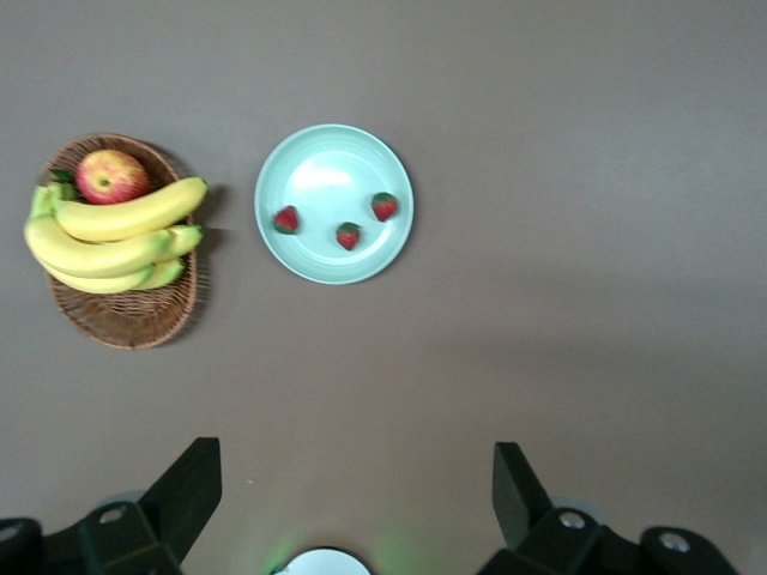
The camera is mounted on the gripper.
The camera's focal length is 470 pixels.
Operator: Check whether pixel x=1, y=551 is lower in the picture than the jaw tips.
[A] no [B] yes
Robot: B
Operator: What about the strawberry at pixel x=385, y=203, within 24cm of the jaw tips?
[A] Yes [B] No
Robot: B
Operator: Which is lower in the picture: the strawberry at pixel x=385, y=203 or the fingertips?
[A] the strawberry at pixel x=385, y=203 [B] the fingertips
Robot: B
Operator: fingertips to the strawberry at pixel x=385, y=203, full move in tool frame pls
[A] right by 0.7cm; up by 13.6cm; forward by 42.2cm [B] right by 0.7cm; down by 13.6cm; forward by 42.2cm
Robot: A
